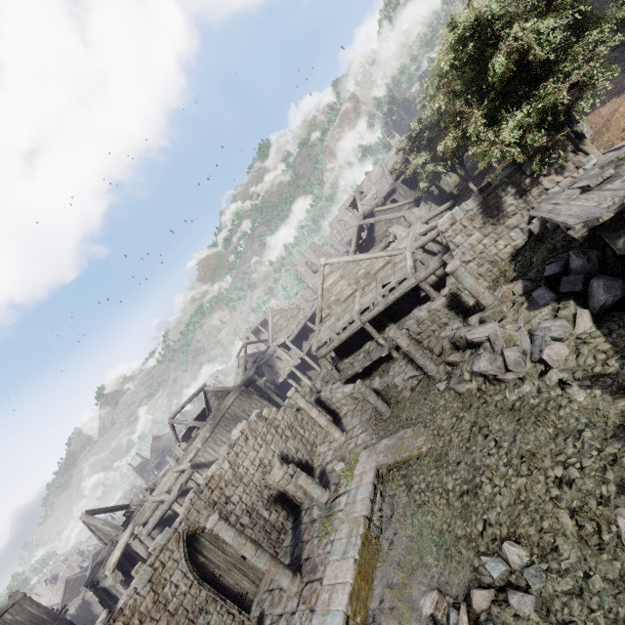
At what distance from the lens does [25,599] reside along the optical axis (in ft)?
58.0

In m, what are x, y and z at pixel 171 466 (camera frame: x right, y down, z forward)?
(-11.92, 13.00, 26.41)

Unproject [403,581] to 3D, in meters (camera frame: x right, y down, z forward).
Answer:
(2.50, 7.35, 8.54)

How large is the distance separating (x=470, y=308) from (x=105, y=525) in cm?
2770

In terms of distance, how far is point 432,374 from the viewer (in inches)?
516

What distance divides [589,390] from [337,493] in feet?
34.6

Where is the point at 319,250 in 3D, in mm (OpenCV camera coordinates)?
(1224, -10362, 52219)

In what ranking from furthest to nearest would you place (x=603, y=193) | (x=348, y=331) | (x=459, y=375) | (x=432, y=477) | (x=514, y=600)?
(x=348, y=331) > (x=459, y=375) > (x=432, y=477) > (x=603, y=193) > (x=514, y=600)

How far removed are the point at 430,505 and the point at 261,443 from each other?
980 centimetres

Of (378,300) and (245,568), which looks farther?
(378,300)

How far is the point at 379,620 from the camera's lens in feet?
27.4

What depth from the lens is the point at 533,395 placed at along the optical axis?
848cm

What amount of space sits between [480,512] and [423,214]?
20460mm

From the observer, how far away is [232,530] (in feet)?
36.7

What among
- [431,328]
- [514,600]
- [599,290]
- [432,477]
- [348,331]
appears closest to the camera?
[514,600]

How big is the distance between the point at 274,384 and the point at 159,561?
81.8 ft

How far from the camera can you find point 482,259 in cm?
1302

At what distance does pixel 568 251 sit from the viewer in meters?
10.2

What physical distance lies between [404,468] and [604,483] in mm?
6372

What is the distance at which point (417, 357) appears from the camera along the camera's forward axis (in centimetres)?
1295

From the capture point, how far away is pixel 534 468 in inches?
294

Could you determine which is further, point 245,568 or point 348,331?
point 348,331
